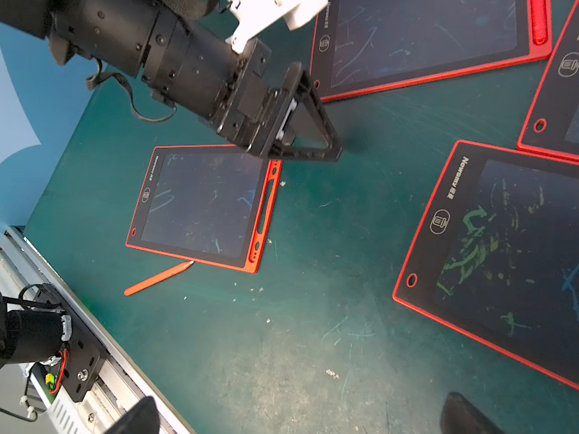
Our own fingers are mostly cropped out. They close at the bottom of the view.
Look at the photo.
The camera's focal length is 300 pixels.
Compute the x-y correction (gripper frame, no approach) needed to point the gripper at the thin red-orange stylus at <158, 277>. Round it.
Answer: It's 18 centimetres to the left and 11 centimetres down.
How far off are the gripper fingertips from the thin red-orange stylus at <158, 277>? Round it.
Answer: 34 centimetres in a straight line.
